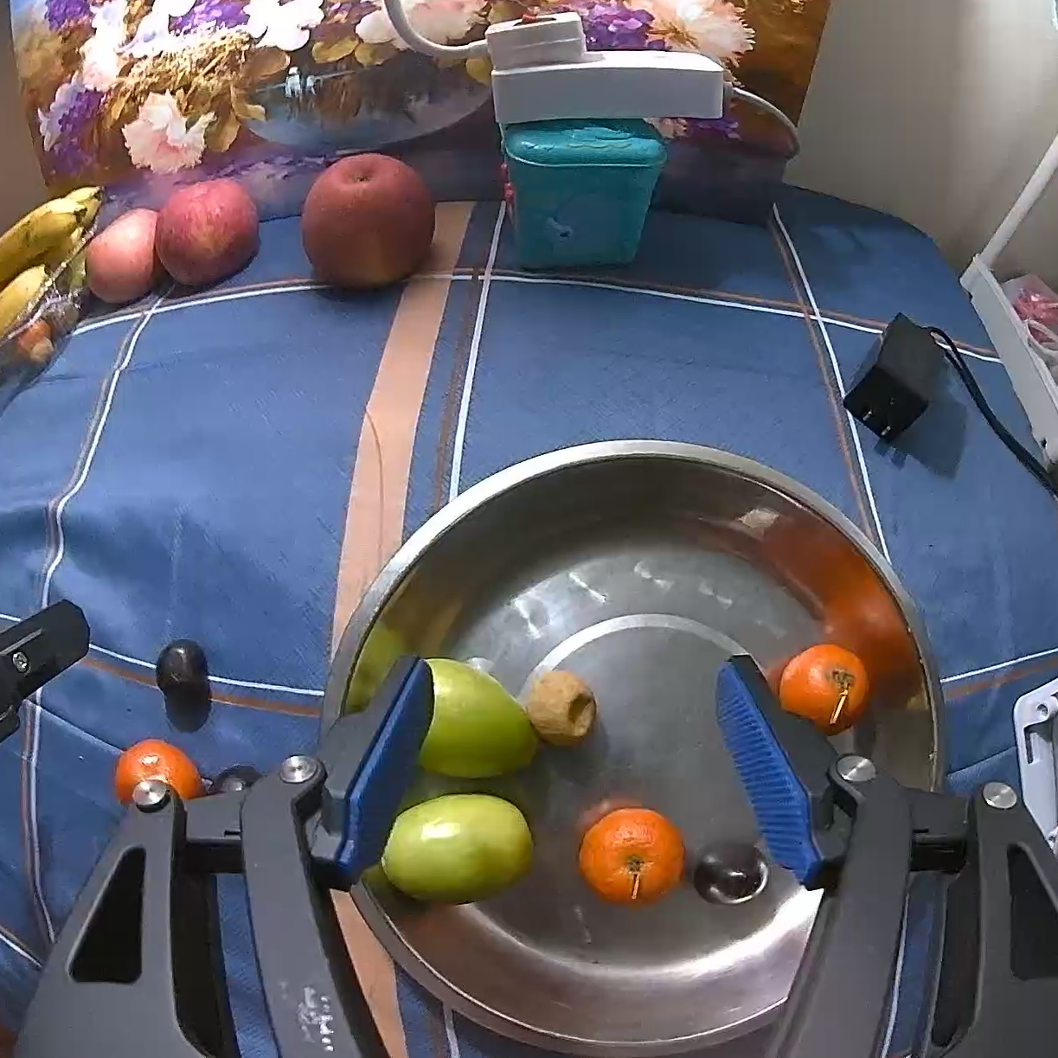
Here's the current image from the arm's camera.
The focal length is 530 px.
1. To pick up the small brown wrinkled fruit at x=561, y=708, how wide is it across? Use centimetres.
Something like 2.3 cm.
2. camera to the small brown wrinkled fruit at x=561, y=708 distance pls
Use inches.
Its depth is about 6.8 in.
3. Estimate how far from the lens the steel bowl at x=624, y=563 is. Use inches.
Estimated at 8.5 in.
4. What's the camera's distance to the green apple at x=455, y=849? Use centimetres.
Approximately 13.9 cm.
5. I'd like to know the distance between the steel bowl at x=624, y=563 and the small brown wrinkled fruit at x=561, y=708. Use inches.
2.7 in or so.
